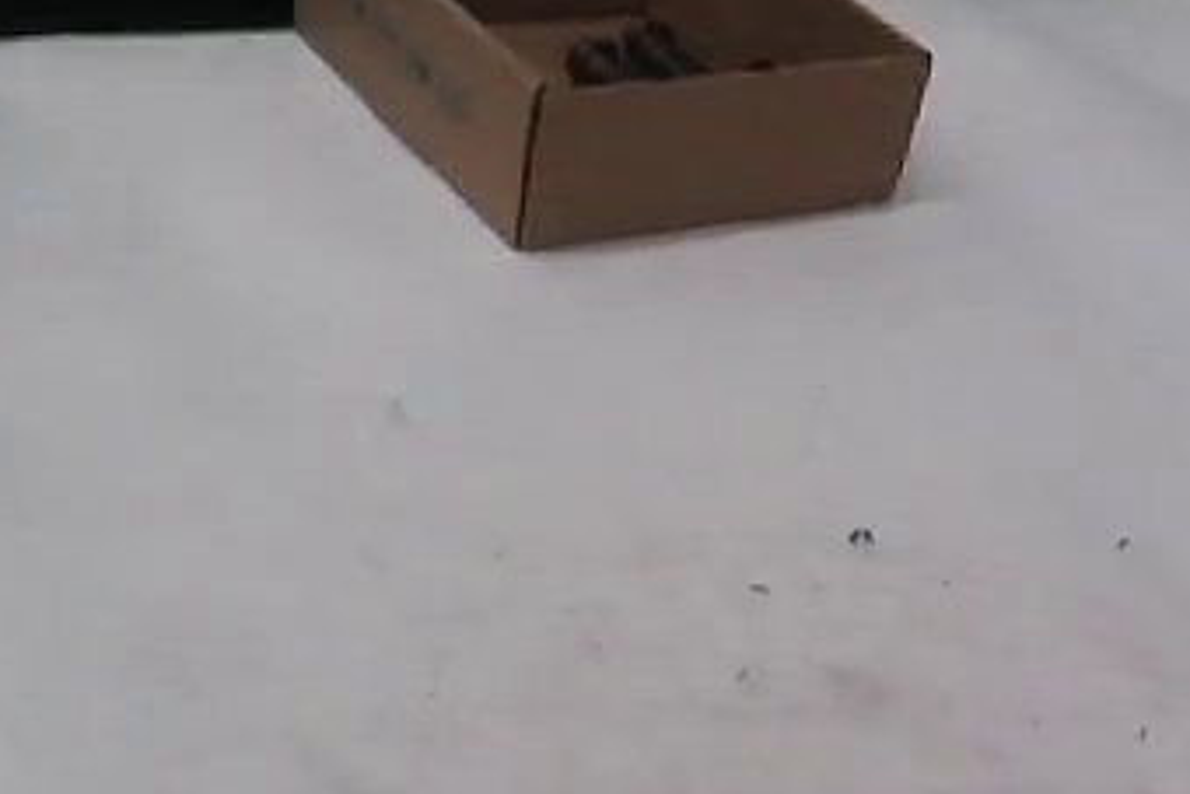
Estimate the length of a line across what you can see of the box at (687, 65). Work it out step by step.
Physical span: about 19.3 cm
Edge pixels: (326, 62), (928, 67)
Apparent span = sqrt((928 - 326)^2 + (67 - 62)^2) = 602 px
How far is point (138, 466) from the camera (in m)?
0.38
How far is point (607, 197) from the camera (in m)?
0.51
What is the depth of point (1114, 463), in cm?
47.6
